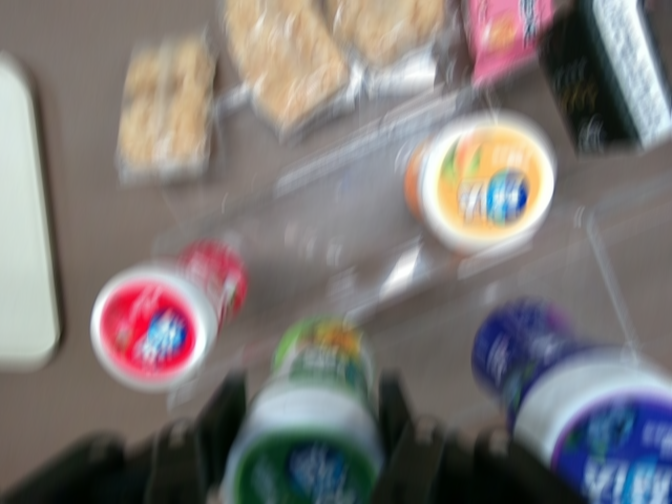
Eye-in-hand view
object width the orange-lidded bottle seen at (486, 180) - 6 cm
